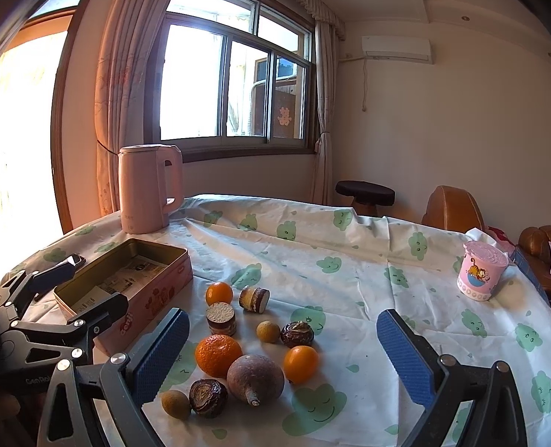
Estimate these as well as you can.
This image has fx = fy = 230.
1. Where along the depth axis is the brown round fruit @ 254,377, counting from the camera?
0.145 m.
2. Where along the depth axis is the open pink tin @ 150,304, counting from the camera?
0.244 m.
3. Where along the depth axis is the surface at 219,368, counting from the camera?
0.170 m.
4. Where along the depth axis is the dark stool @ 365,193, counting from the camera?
1.938 m.
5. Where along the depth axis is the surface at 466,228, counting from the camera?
0.911 m.
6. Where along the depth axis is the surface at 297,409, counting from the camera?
0.149 m.
